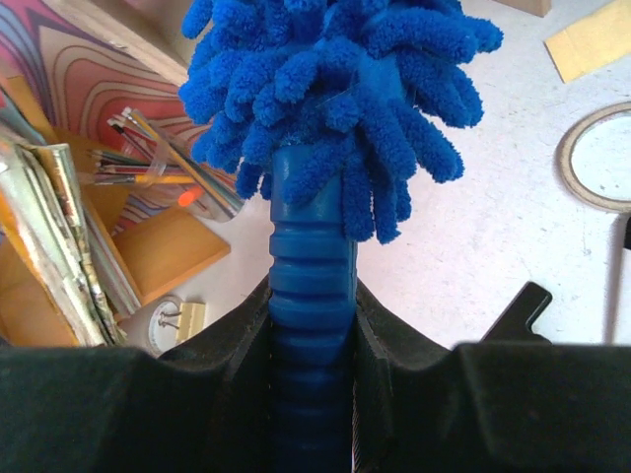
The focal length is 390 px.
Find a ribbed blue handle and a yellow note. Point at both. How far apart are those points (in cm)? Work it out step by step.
Ribbed blue handle: at (312, 273), depth ≈ 10.6 cm
Yellow note: at (596, 39), depth ≈ 33.9 cm
Difference across the image ≈ 30.9 cm
Depth difference = 33.9 − 10.6 = 23.3 cm
Straight-line distance = √(difference across the image² + depth difference²) = √(30.9² + 23.3²) = 38.7 cm
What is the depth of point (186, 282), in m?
0.57
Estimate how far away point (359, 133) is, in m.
0.10
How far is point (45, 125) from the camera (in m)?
0.33
